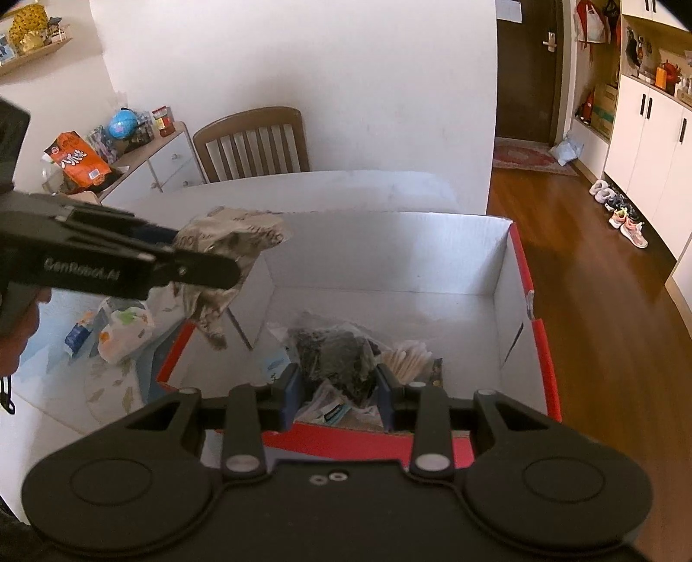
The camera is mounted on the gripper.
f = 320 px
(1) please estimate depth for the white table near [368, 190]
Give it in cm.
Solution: 54.1 cm.
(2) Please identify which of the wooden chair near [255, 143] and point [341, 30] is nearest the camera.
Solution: Point [341, 30].
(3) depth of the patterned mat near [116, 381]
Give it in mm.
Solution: 328 mm.
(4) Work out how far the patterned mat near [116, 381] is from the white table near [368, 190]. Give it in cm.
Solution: 49.1 cm.
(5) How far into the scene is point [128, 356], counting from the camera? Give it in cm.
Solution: 35.9 cm.
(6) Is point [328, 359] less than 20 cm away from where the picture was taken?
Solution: Yes.
